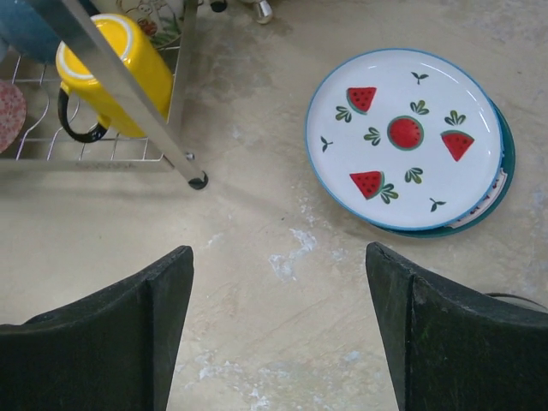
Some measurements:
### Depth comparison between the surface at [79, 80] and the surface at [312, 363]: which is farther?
the surface at [312, 363]

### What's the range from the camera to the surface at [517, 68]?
0.397 m

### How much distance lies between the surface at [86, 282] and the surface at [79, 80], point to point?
0.220 m

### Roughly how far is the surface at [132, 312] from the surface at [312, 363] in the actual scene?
0.282 m

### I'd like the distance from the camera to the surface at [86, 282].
0.378 m

